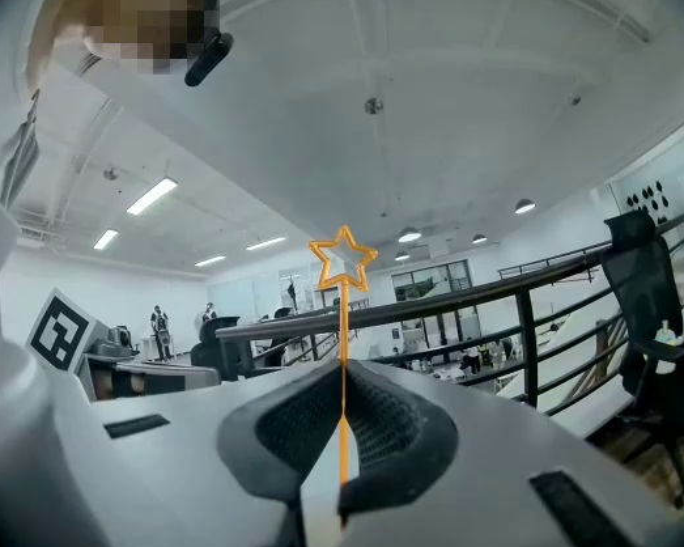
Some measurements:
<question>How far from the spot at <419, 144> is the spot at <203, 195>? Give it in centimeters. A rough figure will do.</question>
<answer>roughly 399cm</answer>
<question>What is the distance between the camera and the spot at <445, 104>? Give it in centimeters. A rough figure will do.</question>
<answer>roughly 206cm</answer>
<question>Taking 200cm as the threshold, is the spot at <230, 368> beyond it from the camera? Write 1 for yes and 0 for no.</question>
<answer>0</answer>
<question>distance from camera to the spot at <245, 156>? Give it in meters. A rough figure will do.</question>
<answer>roughly 1.31m</answer>
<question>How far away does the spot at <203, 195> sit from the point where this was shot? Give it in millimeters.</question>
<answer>roughly 3122mm</answer>
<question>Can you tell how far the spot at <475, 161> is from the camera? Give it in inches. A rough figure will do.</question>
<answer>roughly 129in</answer>
